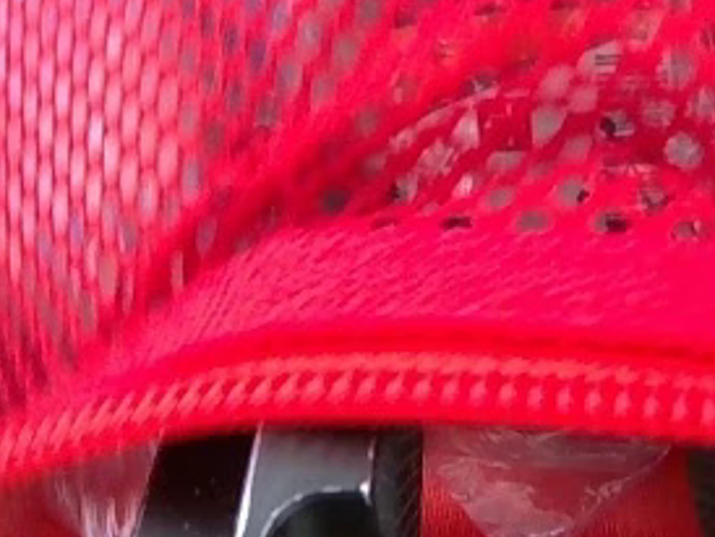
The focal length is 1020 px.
Which is at less depth: point (x=473, y=493) or point (x=280, y=316)?
point (x=280, y=316)

Find the real distance, not the image one, between point (x=199, y=452) and point (x=280, y=316). A rough figure will do.
Best guess: 10 mm.

What's the distance between point (x=202, y=436) and point (x=473, y=493)? A rough figure will do.
Looks like 28 mm.

I want to know how far point (x=199, y=452) is from the camera. A rough figure will do.
Point (x=199, y=452) sits about 65 mm away.

In this picture, how far from the camera is point (x=520, y=410)? A rough figure will do.
58 mm.

Point (x=439, y=264) from point (x=413, y=478), distance? A rough figure will do.
About 15 mm.

please estimate depth for point (x=202, y=436)
A rough figure will do.
About 65 mm from the camera.

